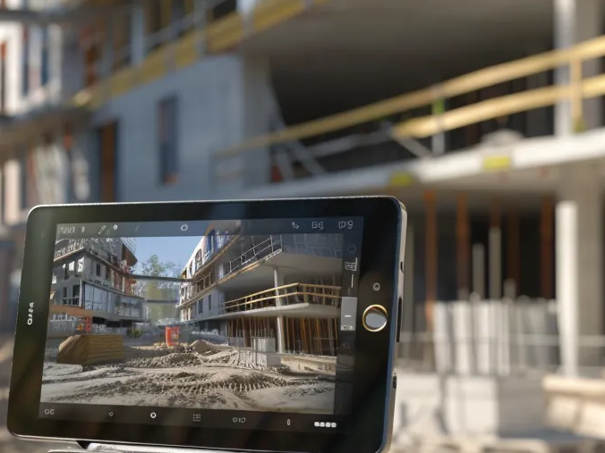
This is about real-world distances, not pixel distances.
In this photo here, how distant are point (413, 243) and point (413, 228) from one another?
28cm

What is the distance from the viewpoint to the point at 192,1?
25891mm

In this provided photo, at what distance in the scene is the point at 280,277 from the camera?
9.03ft

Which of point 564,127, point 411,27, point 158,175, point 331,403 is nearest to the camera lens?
point 331,403

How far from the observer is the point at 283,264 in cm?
275

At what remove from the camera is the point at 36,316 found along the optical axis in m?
2.88

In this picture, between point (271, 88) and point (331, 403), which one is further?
point (271, 88)

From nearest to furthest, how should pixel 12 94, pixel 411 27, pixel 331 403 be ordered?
pixel 331 403 < pixel 411 27 < pixel 12 94

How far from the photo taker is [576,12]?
15.9 meters

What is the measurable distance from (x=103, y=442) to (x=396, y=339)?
68 centimetres

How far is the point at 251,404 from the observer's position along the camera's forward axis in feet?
8.94

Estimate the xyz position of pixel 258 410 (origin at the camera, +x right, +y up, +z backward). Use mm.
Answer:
(-91, -376, -2716)

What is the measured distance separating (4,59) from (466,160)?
27.6m

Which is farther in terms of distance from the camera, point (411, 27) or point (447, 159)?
point (411, 27)

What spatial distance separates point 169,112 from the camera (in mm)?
26192

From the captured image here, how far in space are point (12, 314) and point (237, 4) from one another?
11.4m

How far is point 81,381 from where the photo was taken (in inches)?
112

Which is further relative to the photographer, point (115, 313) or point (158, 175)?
point (158, 175)

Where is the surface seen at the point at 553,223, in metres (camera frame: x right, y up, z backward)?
(4.56, 0.05, -25.10)

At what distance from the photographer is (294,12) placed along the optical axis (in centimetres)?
1968

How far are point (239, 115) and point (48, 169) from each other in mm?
13180

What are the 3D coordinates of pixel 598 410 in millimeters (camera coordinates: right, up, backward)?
(2863, -1801, -13389)

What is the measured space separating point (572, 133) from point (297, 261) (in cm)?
1262
